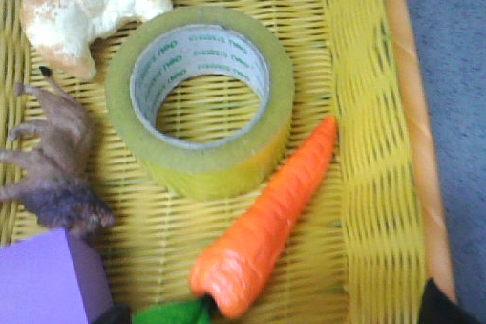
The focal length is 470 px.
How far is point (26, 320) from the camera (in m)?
0.22
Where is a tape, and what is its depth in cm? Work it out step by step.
Position in the image: (186, 43)
Endpoints: (107, 102), (292, 102)
Span in the image = 292 - 107 = 185 px
Physical span ≈ 10.7 cm
Depth = focal length · physical span / span in the image = 470 · 10.7 / 185 = 27.2 cm
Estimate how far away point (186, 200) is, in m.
0.31
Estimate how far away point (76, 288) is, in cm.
22.5
